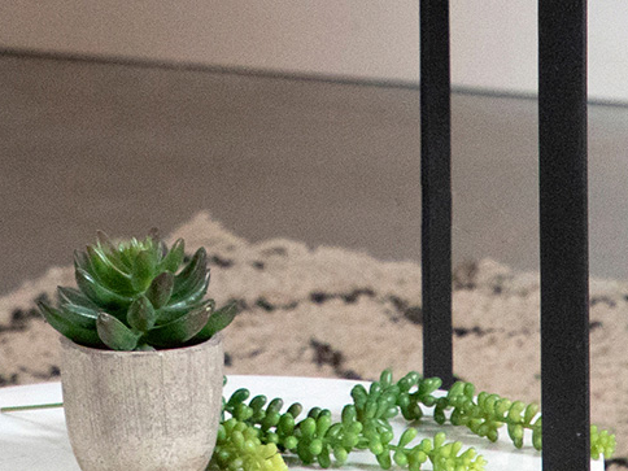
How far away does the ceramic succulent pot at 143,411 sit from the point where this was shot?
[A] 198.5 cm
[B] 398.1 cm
[A]
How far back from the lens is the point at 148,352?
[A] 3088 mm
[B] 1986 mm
[B]
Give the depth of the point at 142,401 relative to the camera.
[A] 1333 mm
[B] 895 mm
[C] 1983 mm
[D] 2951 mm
[C]
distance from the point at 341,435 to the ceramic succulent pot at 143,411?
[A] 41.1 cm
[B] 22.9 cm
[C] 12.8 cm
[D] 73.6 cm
[C]
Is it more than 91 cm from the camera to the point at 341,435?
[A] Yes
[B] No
[A]
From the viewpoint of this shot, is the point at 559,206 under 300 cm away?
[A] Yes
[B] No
[A]
